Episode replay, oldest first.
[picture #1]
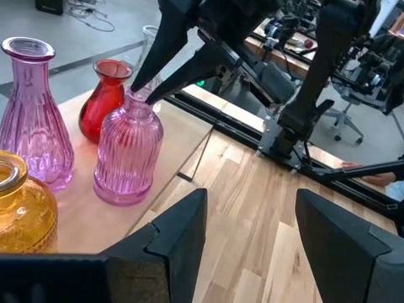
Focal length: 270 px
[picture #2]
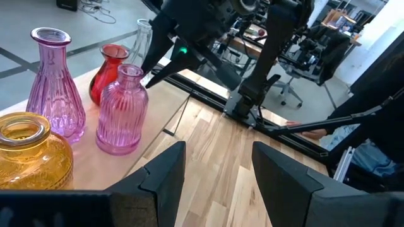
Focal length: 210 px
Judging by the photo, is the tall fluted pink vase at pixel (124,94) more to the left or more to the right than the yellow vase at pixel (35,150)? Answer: right
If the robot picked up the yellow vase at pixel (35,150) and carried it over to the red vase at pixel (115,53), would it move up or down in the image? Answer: up
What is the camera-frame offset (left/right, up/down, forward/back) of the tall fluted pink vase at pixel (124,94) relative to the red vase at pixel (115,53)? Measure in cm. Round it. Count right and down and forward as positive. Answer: (+4, +7, -7)
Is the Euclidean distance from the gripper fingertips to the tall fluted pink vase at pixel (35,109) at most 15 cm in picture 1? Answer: Nope.
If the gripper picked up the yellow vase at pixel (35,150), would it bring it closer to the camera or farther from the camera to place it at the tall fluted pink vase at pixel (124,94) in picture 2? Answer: farther
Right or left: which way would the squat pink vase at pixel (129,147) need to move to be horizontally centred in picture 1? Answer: right
